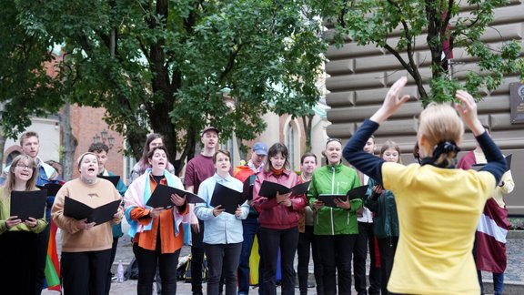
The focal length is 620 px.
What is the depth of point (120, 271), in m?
9.969
